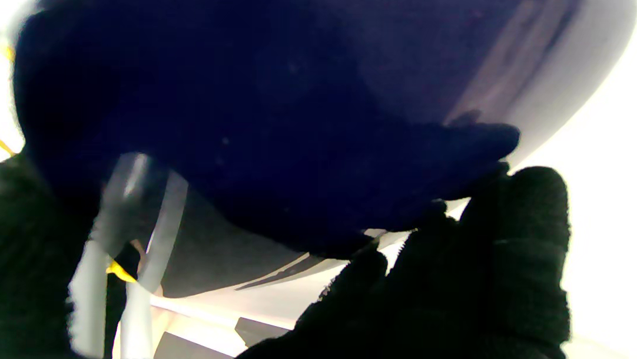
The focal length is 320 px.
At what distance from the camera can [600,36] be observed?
0.288 ft

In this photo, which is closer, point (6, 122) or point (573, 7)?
point (573, 7)

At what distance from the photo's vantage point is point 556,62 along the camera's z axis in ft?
0.287

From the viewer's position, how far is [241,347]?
53.1cm

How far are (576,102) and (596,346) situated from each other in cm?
27.5

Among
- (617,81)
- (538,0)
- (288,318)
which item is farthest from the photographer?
(288,318)

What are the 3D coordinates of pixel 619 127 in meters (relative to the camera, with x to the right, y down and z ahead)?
(0.105, -0.018, 0.115)

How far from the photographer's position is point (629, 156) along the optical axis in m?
0.123

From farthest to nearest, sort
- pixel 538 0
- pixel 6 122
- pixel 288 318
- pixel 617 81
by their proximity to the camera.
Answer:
pixel 288 318 → pixel 6 122 → pixel 617 81 → pixel 538 0

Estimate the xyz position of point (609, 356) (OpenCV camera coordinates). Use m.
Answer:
(0.254, 0.155, 0.283)

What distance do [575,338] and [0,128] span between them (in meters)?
0.479

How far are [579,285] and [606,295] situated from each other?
20 millimetres

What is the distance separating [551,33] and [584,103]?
4.6 centimetres

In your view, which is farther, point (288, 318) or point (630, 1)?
point (288, 318)

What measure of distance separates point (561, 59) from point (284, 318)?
0.459m

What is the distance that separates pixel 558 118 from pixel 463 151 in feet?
0.168

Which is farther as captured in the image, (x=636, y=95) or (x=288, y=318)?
(x=288, y=318)

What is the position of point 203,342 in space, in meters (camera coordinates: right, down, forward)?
(-0.208, 0.294, 0.564)

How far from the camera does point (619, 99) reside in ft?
0.352

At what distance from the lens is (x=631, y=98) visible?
0.348ft

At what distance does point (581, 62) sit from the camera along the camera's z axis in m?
0.092

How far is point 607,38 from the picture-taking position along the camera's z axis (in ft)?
0.294

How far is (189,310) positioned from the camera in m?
0.594
